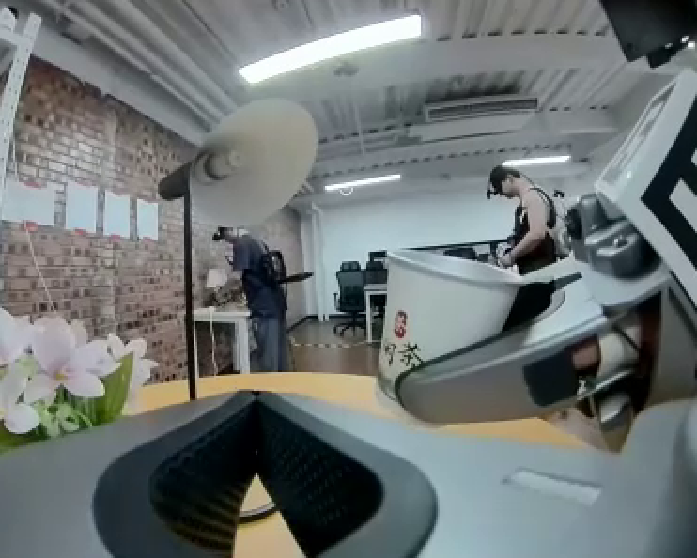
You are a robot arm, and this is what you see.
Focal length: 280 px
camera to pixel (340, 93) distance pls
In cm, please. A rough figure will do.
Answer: 241cm
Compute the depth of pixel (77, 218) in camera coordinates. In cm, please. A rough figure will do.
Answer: 104cm
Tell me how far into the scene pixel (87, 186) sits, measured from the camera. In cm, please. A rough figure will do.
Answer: 109cm
